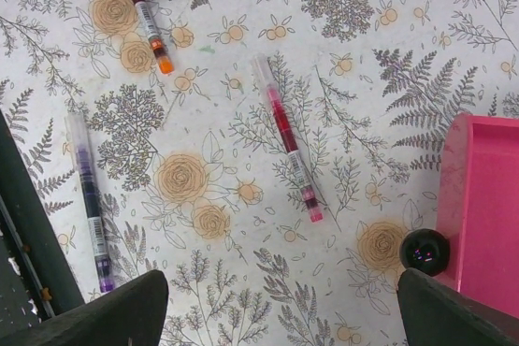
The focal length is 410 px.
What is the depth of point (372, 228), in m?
0.331
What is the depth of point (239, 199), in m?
0.325
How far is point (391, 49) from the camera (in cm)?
33.9
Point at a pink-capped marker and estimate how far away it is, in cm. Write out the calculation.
Location: (265, 79)
Edge pixels: (256, 56), (317, 220)
Apparent span = √((317 - 256)² + (220 - 56)²) = 175 px
Actual span ≈ 14.0 cm
Depth = focal length · actual span / apparent span = 410 · 14.0 / 175 = 32.8 cm
